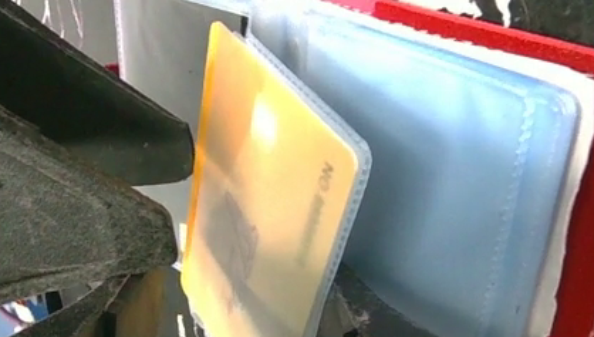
What's the z-distance of the surface at [587, 215] from the camera?
That's 0.102 meters.
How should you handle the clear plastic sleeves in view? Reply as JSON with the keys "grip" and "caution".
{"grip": "pinch gently near the edge", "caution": "avoid pulling hard, as the thin plastic could tear or crease"}
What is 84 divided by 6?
84 divided by 6 is 14.
which one closer to camera, the surface at [191, 189] or the surface at [54, 46]?
The surface at [54, 46] is closer to the camera.
Could you check which is nearer to the camera, the holder at [265, 202] or the surface at [26, 4]?
The holder at [265, 202].
Give me the depth of the surface at [279, 39].
It's 0.135 meters away.
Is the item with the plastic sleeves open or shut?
Open
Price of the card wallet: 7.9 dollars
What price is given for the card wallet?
The card wallet's price is given as 7.9 dollars.
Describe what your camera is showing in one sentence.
Dark gripper fingers are close to a yellow-orange card in a clear plastic sleeve, with a bluish clear sleeve and a red edge behind it.
